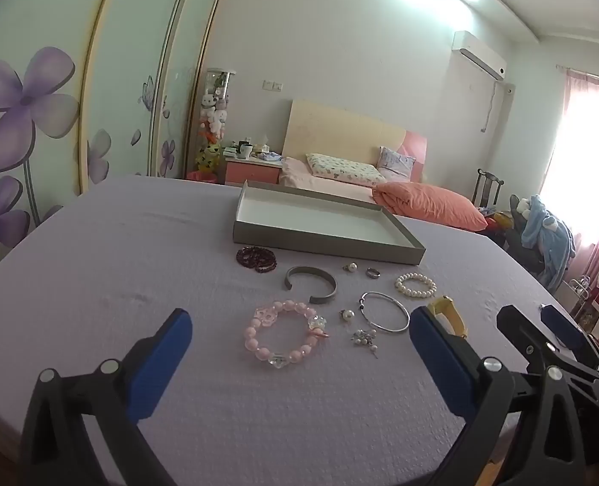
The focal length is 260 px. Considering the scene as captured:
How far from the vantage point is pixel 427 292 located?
35.9cm

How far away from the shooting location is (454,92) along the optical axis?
7.303 feet

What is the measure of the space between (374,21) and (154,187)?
2.619 m

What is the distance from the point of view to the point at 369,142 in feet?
7.737

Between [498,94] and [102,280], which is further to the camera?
[498,94]

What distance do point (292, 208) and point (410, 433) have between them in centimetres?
45.1

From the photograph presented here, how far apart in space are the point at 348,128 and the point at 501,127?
2.202 meters

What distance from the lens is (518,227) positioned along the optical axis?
1745mm

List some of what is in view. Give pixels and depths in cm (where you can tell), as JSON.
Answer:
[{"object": "gray cuff", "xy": [310, 284], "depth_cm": 33.1}, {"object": "pink bead bracelet", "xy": [284, 334]}]

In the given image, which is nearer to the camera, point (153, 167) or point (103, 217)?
point (103, 217)

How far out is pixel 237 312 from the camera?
262 mm

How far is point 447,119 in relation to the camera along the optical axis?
2389 millimetres

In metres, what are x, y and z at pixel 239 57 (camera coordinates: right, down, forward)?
(-0.533, -1.634, 1.851)

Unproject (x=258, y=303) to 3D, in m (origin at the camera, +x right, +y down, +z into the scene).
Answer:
(-0.045, 0.067, 0.281)

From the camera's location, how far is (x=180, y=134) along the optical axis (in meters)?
1.862

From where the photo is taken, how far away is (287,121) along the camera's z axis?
222.2 cm

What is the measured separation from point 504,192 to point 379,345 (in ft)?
10.649

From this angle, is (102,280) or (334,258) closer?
(102,280)
